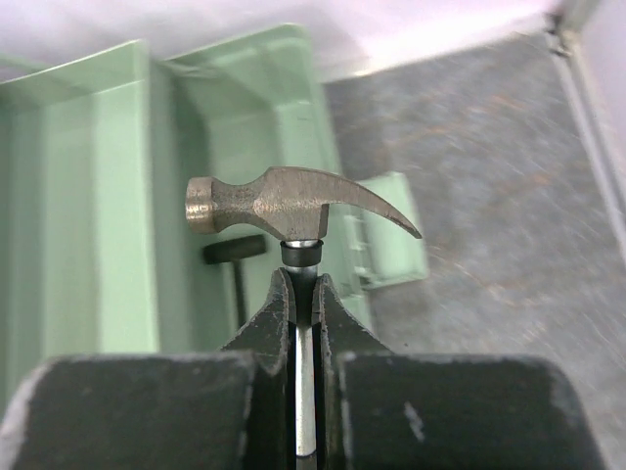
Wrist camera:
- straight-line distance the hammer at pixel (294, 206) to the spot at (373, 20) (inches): 14.9
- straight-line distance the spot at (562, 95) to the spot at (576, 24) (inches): 3.7
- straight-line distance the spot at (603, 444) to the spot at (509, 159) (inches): 10.8
